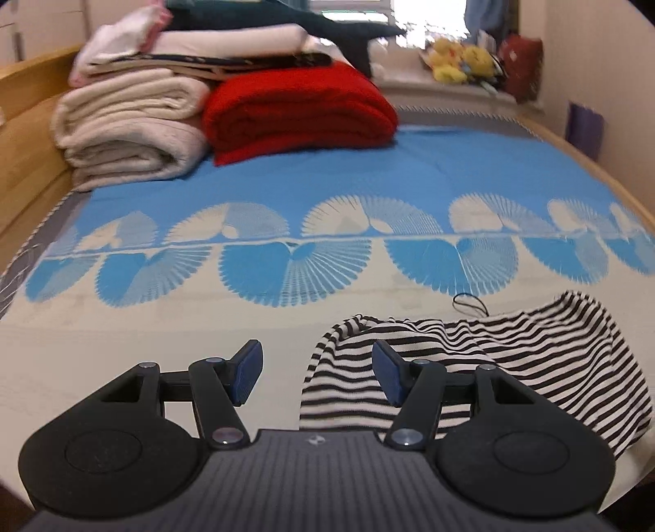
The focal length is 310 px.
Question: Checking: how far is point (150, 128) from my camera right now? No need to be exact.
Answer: 71 centimeters

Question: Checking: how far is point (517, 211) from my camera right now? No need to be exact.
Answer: 59 centimeters

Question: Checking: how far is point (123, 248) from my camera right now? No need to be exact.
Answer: 57 centimeters

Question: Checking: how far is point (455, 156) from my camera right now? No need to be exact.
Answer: 81 centimeters

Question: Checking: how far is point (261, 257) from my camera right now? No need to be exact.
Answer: 52 centimeters

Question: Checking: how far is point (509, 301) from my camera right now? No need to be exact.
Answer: 42 centimeters

